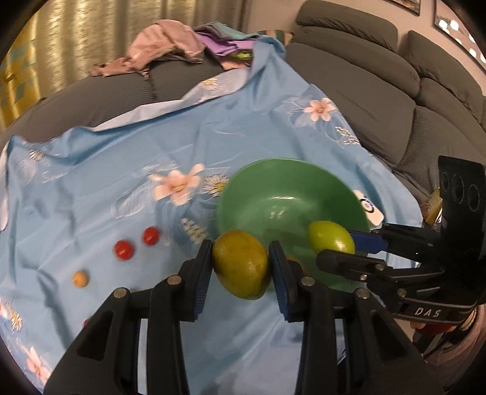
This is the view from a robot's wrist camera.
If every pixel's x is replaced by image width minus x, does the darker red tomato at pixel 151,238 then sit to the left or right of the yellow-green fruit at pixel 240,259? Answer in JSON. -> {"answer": "right"}
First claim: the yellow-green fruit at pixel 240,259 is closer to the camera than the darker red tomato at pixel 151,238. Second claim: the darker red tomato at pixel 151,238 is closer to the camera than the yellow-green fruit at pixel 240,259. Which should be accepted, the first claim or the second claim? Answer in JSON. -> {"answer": "the first claim"}
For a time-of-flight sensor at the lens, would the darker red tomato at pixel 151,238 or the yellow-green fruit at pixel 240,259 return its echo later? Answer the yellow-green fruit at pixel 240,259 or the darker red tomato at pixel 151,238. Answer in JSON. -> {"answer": "the darker red tomato"}
